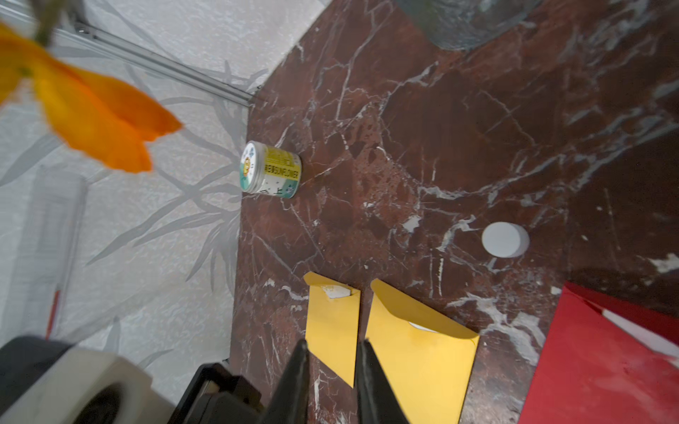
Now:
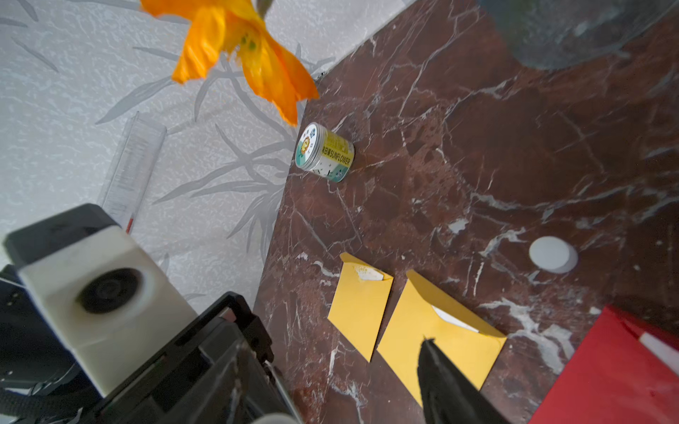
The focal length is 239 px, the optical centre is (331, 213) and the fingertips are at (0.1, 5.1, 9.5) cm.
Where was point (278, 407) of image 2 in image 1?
out of view
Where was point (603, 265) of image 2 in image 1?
[554, 241]
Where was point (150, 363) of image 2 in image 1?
out of view
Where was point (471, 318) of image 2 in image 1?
[441, 321]
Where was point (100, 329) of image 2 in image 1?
out of view
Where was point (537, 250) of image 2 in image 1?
[489, 238]
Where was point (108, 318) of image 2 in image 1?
out of view
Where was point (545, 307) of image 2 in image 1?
[509, 295]
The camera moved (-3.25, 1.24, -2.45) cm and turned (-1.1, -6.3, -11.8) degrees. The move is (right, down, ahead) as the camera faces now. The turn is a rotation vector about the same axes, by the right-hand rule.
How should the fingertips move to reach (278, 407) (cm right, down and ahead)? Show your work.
Match in image 1: out of view, so can't triangulate
Depth ≈ 10.2 cm
Right of the camera ≈ -2.3 cm
Down from the camera ≈ 7.7 cm
Offset = (right, down, depth) - fingertips = (-2.3, 7.7, 10.2) - (0.1, 5.1, 9.5) = (-2.4, 2.6, 0.7) cm
Between the fingers? no
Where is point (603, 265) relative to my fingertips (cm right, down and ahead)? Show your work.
Match in image 1: (554, 241)
Lens distortion: small
Without the rotation = (554, 241) rotated by (1.1, 6.3, 11.8) degrees = (596, 292)
Parallax in y = 292 - 265 = 27 px
Pixels from centre = 292 - 213 = 79 px
Depth = (focal length · move down - pixels from centre · move ahead) / parallax = (239 · 1.24 - 79 · (-2.45)) / 27 = (296.36 - (-193.55)) / 27 = 489.91 / 27 = 18.1 cm
Right of the camera ≈ 20.7 cm
Down from the camera ≈ 3.7 cm
Offset = (right, down, depth) - fingertips = (20.7, 3.7, 18.1) - (0.1, 5.1, 9.5) = (20.6, -1.4, 8.6) cm
Between the fingers? no
